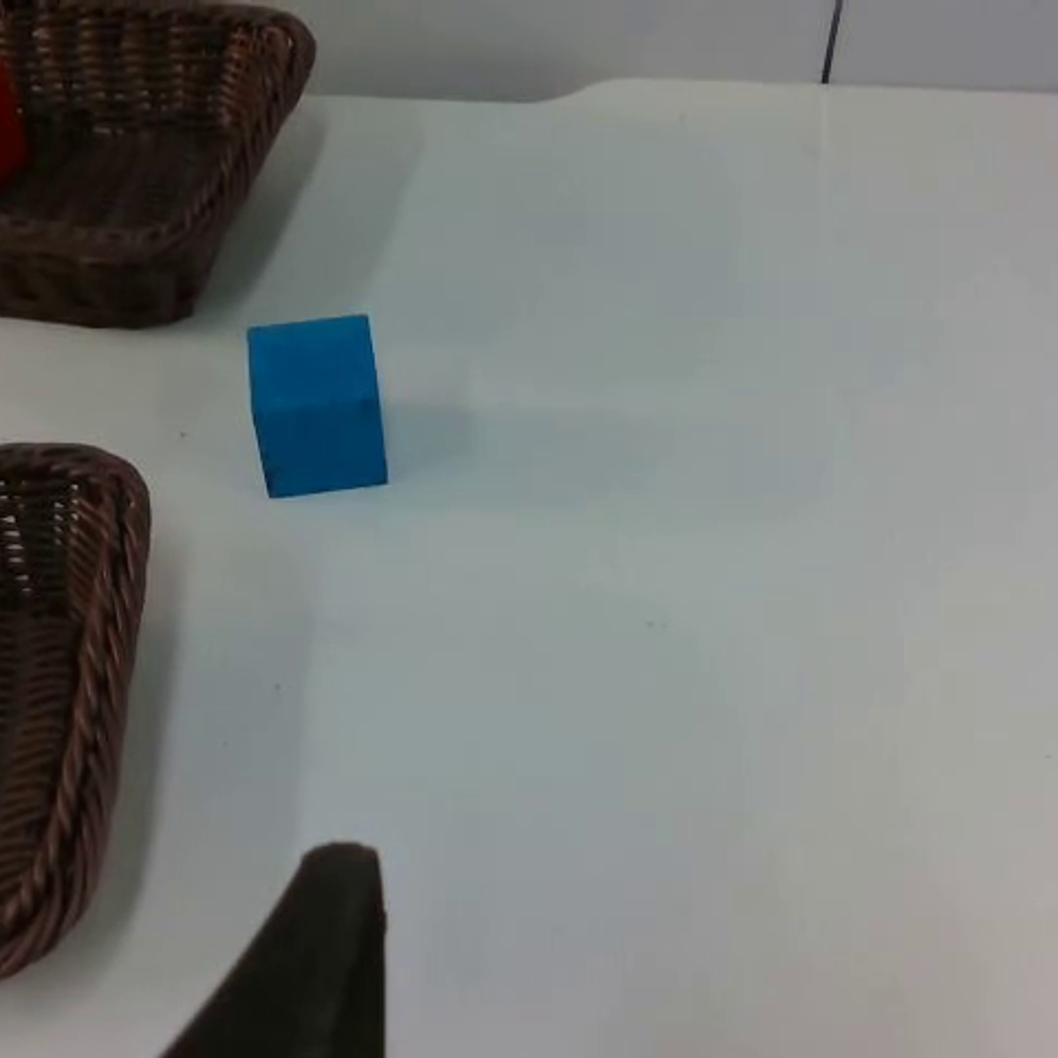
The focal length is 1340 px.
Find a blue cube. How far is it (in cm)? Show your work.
Location: (316, 406)
Edge pixels: (306, 323), (325, 490)
Span in pixels = √((325 − 306)² + (490 − 323)²) = 168 px
Physical span ≈ 6.6 cm
Distance = focal length × physical span / span in pixels = 1340 × 6.6 / 168 = 52.6 cm
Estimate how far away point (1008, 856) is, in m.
0.426
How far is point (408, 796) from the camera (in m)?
0.448
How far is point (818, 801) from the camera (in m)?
0.441
